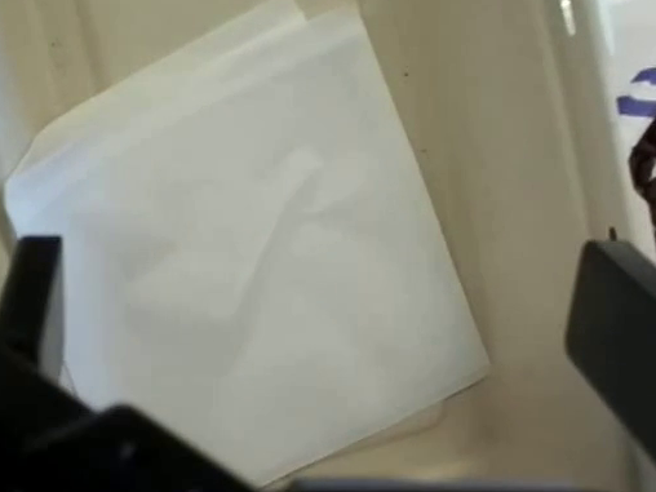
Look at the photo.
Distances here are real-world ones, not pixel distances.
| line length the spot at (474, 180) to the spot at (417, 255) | 27 mm |
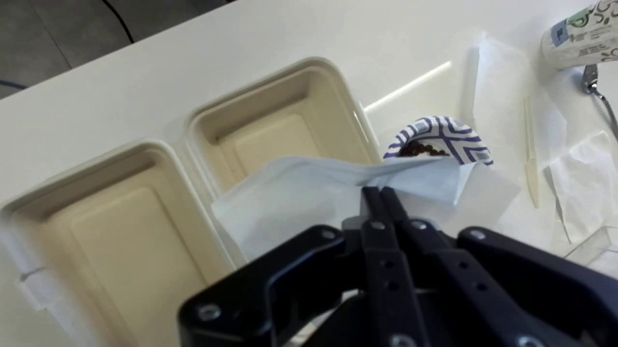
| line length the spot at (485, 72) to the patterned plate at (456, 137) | 110 mm |
